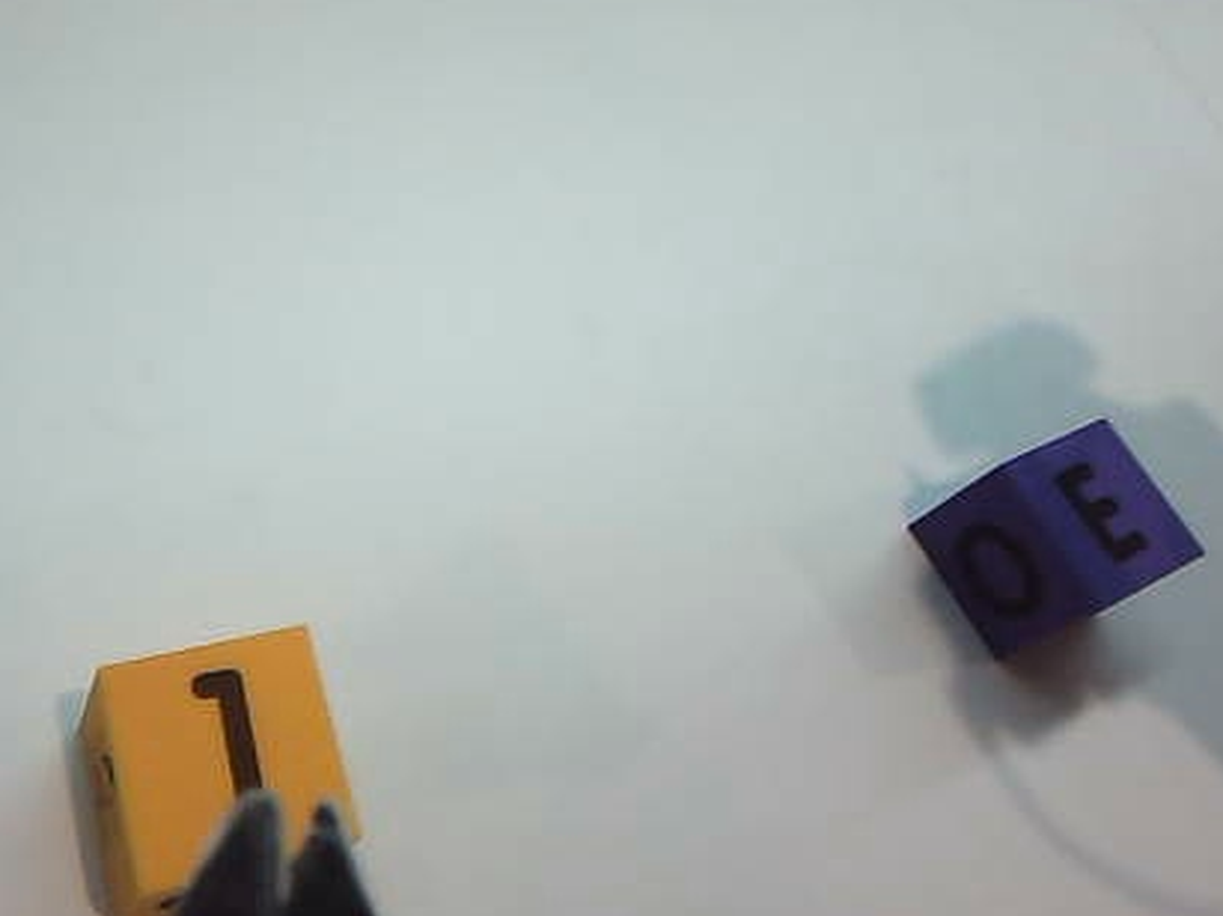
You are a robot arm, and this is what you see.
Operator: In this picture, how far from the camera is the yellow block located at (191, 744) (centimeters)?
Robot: 30.8 centimeters, roughly.
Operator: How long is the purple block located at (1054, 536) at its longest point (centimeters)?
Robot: around 7.2 centimeters
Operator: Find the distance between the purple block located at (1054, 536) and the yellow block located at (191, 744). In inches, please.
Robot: I'd say 10.6 inches.
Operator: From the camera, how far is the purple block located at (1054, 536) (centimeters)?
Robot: The camera is 41.5 centimeters from the purple block located at (1054, 536).
